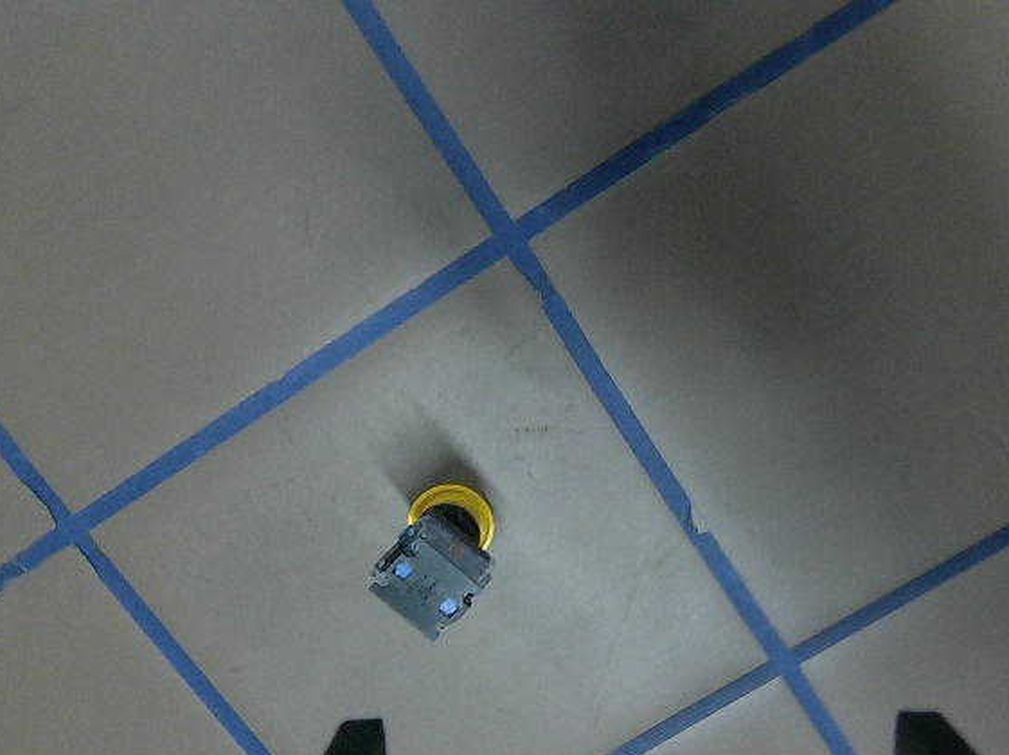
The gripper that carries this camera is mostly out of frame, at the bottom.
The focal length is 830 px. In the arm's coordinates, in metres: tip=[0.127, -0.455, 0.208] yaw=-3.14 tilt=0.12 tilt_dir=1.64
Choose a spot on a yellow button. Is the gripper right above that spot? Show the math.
Yellow button: pixel (436, 554)
Where the gripper would land: (593, 455)
Offset right in the picture ≈ -0.060 m
Offset up in the picture ≈ -0.018 m
Picture right, in the arm's axes = (cos(yaw), sin(yaw)) = (cos(-3.14), sin(-3.14)) = (-1.000, -0.002)
Picture up, in the arm's axes = (-sin(yaw), cos(yaw)) = (0.002, -1.000)
Move = offset right · picture right + offset up · picture up = -0.060 · (-1.000, -0.002) + (-0.018) · (0.002, -1.000) = (0.060, 0.018) m
Target = tip + move = (0.127, -0.455) + (0.060, 0.018) = (0.187, -0.437) m
Distance to move = √(0.060² + 0.018²) = 0.063 m
Lined up (within 0.02 m)? 0.063 ≥ 0.02, so no
